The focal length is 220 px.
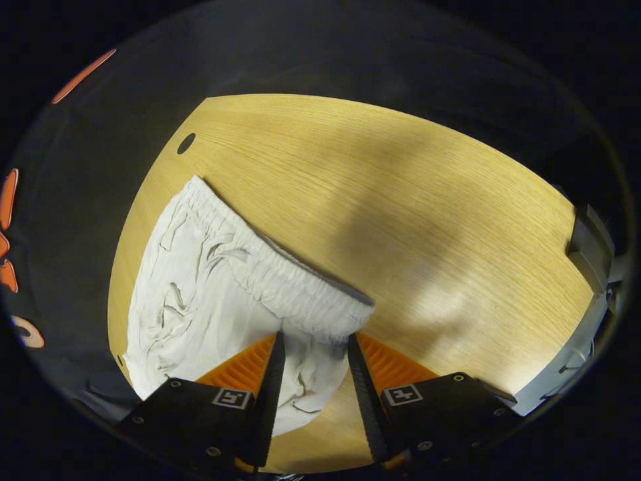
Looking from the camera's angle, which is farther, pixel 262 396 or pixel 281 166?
pixel 281 166

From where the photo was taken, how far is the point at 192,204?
236 mm

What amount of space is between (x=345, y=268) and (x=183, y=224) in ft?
0.708

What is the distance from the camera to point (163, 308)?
0.233 m

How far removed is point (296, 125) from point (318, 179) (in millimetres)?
101

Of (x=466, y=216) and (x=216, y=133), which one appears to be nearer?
(x=466, y=216)

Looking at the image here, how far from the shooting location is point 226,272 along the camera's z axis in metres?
0.193

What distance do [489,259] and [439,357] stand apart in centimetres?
9.3

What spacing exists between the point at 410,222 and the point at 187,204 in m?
0.262

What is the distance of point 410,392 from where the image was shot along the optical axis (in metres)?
0.057

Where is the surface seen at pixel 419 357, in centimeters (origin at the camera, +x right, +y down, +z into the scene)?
(7.8, 10.0, 12.8)

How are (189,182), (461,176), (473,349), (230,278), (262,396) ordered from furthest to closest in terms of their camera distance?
(189,182), (230,278), (461,176), (473,349), (262,396)

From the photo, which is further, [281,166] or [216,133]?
[216,133]

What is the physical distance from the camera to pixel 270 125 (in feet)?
0.793

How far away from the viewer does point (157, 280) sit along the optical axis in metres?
0.250

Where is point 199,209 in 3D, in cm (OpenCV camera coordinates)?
(-14.8, -4.4, 22.9)

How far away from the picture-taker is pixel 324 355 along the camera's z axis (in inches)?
5.70

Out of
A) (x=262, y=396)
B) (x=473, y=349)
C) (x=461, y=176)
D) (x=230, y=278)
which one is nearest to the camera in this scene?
(x=262, y=396)

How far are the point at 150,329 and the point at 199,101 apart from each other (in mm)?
580

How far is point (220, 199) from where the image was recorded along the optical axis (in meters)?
0.237

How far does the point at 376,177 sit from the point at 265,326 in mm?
175

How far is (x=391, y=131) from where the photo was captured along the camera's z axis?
181mm

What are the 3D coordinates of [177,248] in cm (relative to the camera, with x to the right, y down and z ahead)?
(-18.9, 1.1, 23.7)
